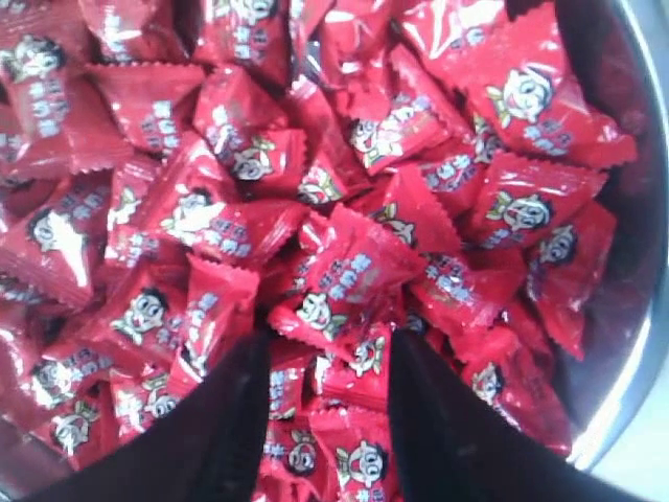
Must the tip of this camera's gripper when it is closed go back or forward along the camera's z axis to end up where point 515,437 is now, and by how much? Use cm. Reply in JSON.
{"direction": "back", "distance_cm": 4.5}

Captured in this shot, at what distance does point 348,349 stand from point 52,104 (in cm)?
10.3

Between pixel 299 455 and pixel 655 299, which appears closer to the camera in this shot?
pixel 655 299

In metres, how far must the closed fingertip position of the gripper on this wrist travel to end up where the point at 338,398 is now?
0.04

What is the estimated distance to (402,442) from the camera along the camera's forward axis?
0.10 metres

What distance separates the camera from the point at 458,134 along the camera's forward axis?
0.14 meters

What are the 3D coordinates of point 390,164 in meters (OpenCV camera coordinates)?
(0.016, -0.018, 0.142)

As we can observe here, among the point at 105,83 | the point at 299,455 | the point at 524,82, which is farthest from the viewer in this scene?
the point at 299,455

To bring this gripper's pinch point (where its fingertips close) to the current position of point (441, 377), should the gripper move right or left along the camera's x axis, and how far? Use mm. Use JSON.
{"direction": "right", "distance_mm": 20}

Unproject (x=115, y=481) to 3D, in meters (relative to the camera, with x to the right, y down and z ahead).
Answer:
(-0.026, 0.030, 0.062)

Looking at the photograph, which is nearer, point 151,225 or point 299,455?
point 151,225

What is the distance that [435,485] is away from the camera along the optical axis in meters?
0.08

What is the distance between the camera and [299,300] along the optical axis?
0.484ft

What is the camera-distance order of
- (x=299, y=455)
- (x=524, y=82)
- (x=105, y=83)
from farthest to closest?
(x=299, y=455), (x=105, y=83), (x=524, y=82)

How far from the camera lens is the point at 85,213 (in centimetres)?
15.0

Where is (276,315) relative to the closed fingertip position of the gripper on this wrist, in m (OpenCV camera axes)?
(-0.016, -0.006, 0.032)

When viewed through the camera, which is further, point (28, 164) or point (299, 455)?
point (299, 455)

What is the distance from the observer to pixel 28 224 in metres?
0.15

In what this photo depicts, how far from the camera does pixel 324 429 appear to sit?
0.548 ft

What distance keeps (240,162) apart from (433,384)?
0.08 meters

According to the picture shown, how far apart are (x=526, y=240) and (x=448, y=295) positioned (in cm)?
2.7

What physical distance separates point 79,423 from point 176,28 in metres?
0.13

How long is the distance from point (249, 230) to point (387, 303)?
0.149ft

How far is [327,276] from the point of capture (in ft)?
0.46

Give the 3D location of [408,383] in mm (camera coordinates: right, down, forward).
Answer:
(14, 29, 96)

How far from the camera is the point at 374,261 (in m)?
0.14

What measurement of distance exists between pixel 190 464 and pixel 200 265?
91 millimetres
